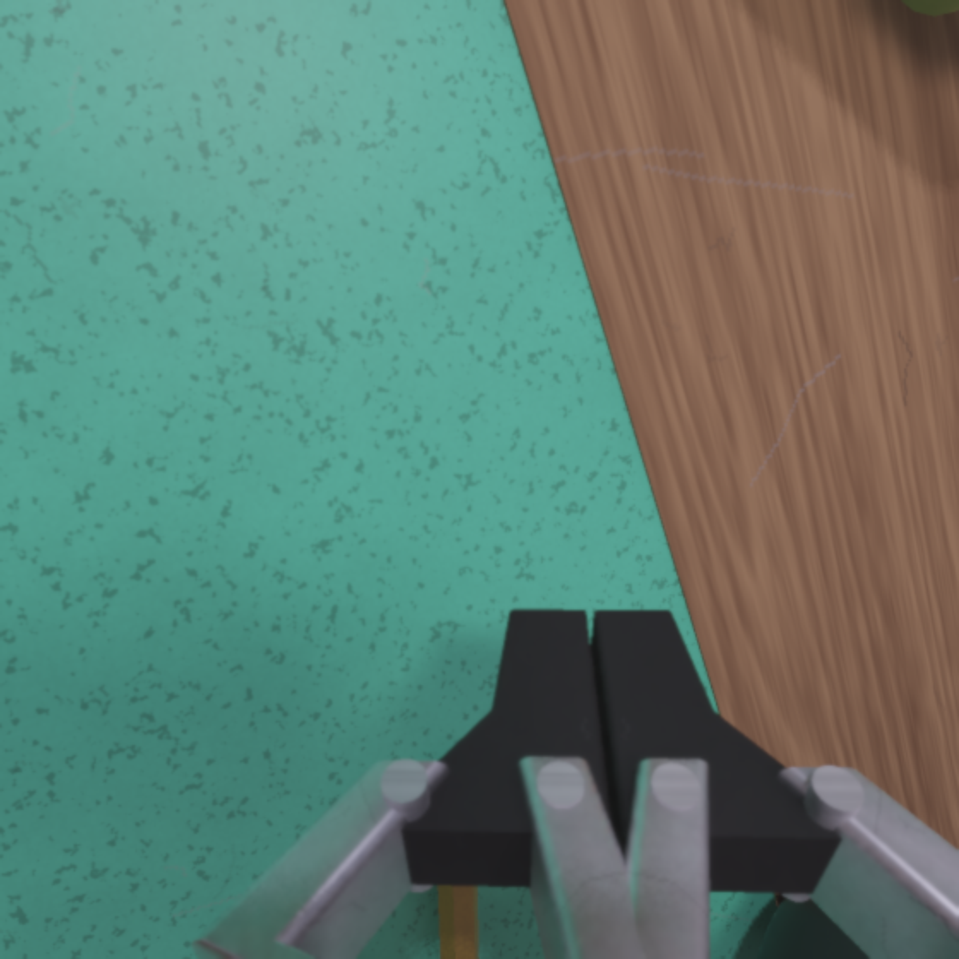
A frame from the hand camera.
<question>Looking at the image, does pixel (256, 197) sit to the right of the end effector? Yes or no?</question>
<answer>no</answer>
<question>gripper to pixel (497, 358): go left or go right?</question>
<answer>left</answer>
<question>Along the gripper's pointing direction, how far is the fingertip plane from pixel (714, 435)? Report lengths in cm.</question>
<answer>4.7</answer>
<question>What distance separates pixel (497, 358) from the camera? Report lengths in cm.</question>
<answer>11.2</answer>
<question>Quick one: is pixel (714, 435) leftward of the tool tip? Yes or no?</question>
<answer>no</answer>
